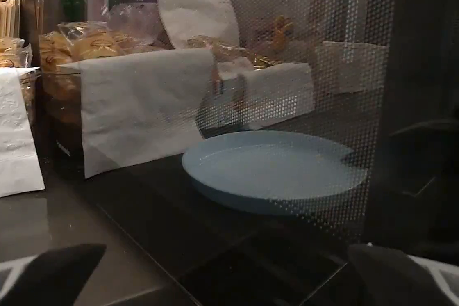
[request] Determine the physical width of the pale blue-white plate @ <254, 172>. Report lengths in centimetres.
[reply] approx. 3.3 centimetres
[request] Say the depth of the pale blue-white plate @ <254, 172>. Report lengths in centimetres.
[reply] approx. 16.6 centimetres
